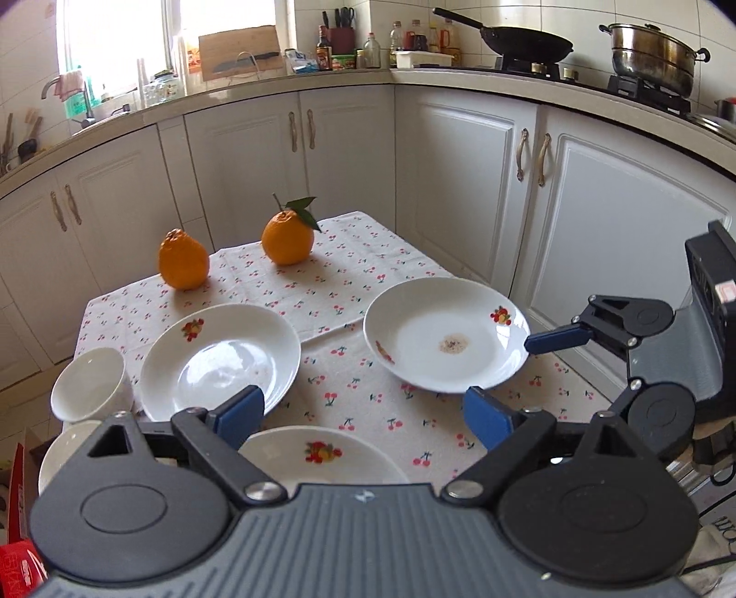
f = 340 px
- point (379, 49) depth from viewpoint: 1150 mm
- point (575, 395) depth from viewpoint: 310 mm
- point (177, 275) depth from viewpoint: 449 mm
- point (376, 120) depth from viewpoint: 1145 mm
